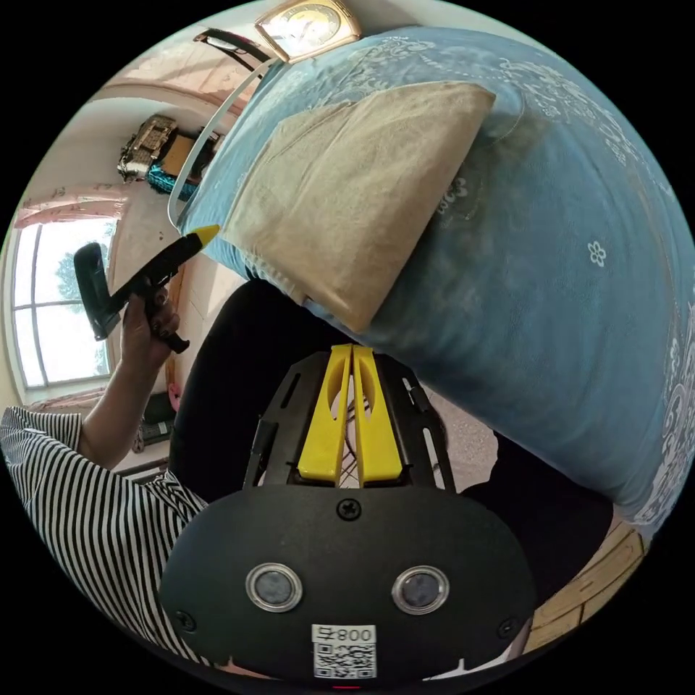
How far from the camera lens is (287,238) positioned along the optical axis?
21.8 centimetres

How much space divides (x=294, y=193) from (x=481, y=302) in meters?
0.261

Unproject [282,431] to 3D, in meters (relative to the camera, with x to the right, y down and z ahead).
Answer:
(-0.024, 0.029, 0.071)

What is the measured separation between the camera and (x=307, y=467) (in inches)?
2.39

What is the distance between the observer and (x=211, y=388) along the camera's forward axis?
25.6 centimetres

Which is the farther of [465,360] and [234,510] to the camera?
[465,360]

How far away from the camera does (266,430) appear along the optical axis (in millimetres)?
72

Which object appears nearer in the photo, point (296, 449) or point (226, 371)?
point (296, 449)

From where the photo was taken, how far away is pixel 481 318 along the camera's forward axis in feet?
0.480

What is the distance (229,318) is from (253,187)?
9.06 inches

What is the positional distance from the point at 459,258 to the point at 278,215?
0.229 meters

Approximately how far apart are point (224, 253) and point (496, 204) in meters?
0.486

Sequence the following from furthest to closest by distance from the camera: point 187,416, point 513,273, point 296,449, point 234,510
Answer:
point 187,416
point 513,273
point 296,449
point 234,510

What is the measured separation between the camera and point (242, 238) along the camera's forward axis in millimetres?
258

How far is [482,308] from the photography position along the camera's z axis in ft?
0.474

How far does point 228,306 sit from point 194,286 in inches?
91.64

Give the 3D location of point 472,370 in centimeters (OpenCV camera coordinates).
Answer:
(11.3, 1.4, 16.3)

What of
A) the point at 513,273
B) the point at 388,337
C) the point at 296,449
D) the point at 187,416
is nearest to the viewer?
the point at 296,449

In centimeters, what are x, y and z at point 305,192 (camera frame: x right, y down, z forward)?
(-5.3, -20.5, 20.7)

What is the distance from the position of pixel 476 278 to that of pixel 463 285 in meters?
0.013

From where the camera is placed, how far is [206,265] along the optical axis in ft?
5.600

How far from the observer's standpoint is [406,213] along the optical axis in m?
0.155

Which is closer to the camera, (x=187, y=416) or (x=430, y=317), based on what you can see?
(x=430, y=317)
